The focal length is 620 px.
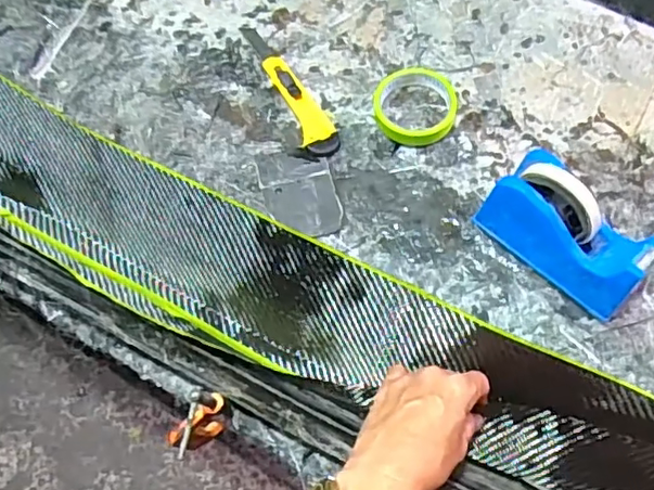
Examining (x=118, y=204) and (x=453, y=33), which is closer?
(x=118, y=204)

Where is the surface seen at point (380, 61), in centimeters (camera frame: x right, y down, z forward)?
(6.3, -21.6, 73.1)

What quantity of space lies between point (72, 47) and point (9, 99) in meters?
0.205

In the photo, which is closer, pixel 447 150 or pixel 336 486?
pixel 336 486

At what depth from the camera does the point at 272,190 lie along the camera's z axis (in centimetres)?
66.1

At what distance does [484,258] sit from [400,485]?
29.2 cm

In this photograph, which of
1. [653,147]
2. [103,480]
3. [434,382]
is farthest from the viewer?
[103,480]

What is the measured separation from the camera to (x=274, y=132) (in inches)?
27.41

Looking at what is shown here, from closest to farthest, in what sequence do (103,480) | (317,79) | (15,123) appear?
1. (15,123)
2. (317,79)
3. (103,480)

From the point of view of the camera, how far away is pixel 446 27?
2.431ft

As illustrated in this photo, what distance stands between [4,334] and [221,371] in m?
1.079

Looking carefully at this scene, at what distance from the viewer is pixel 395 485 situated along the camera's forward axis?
38.0 cm

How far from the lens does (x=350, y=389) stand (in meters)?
0.530

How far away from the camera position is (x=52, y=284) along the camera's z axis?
0.573 metres

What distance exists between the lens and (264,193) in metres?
0.661

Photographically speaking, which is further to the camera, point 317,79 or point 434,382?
point 317,79

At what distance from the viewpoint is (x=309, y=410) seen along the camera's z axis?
0.508 meters

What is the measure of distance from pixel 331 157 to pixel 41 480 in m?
1.020

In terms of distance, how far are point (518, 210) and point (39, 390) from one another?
1161mm

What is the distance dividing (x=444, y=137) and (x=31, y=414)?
3.605 feet

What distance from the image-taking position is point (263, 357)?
21.48 inches

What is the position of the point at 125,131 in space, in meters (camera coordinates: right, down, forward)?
(-0.220, -0.124, 0.698)

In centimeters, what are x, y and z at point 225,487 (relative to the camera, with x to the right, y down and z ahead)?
(-20.4, 48.7, 127.0)
